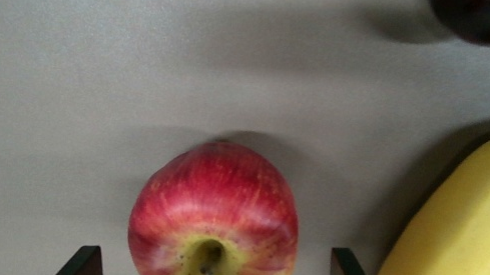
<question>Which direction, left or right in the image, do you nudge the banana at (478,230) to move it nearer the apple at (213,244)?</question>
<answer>Left.</answer>
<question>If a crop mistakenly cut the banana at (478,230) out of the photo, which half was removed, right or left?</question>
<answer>Right.</answer>
